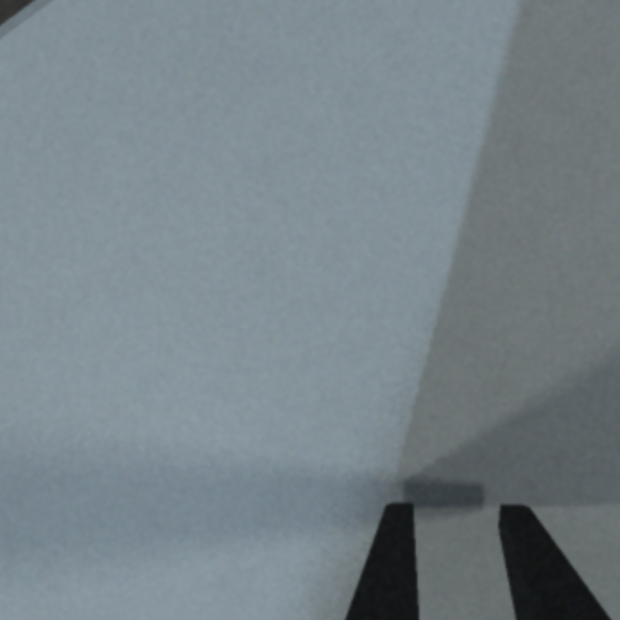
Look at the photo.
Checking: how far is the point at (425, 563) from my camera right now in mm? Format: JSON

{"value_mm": 99}

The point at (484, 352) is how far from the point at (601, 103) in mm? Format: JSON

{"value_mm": 39}

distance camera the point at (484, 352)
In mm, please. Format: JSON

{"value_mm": 83}

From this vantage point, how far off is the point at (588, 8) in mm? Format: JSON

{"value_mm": 65}

